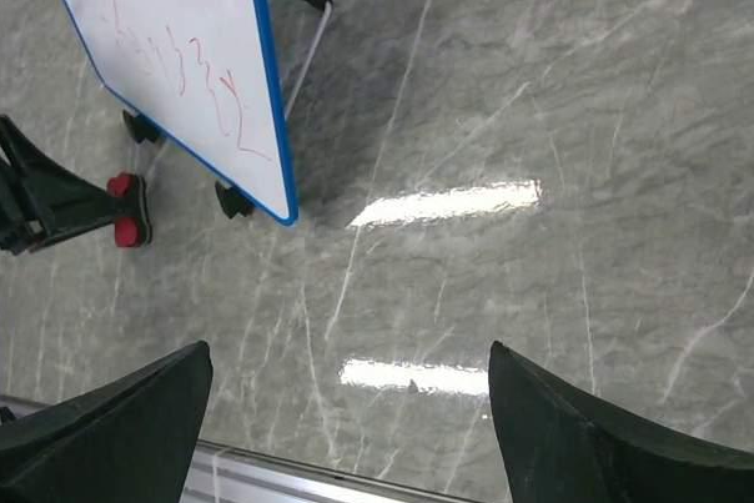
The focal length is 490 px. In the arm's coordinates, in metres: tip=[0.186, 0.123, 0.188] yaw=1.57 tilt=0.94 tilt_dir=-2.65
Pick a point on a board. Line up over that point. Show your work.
Board: pixel (189, 63)
Spot straight below the gripper: (521, 304)
Error right in the picture ~ -0.196 m
Error up in the picture ~ 0.158 m
Picture right, in the arm's axes = (cos(yaw), sin(yaw)) = (cos(1.57), sin(1.57)) = (0.001, 1.000)
Picture up, in the arm's axes = (-sin(yaw), cos(yaw)) = (-1.000, 0.001)
Move = error right * picture right + error up * picture up = -0.196 * (0.001, 1.000) + 0.158 * (-1.000, 0.001) = (-0.158, -0.196) m
Goal = tip + move = (0.186, 0.123) + (-0.158, -0.196) = (0.028, -0.073) m
Distance to move = sqrt((-0.158)**2 + (-0.196)**2) = 0.252 m
Lined up already (within 0.02 m)? 0.252 >= 0.02, so no
